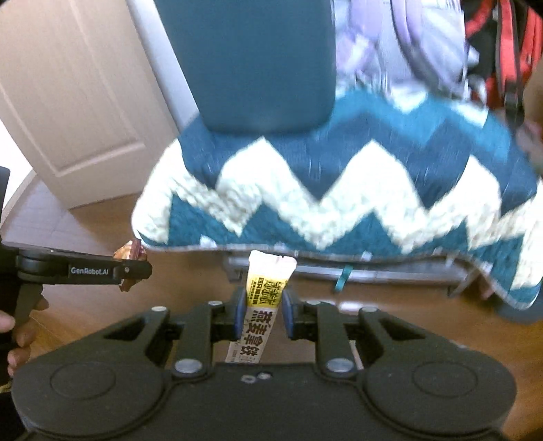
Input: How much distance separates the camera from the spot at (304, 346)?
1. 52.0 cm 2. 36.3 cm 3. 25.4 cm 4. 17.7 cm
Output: 1
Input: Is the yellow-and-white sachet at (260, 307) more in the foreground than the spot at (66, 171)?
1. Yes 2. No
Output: 1
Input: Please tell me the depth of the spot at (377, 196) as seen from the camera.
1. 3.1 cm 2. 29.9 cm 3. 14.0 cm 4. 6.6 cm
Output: 2
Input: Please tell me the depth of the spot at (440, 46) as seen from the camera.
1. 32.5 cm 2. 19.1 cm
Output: 1
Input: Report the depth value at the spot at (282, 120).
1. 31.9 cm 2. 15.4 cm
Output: 1
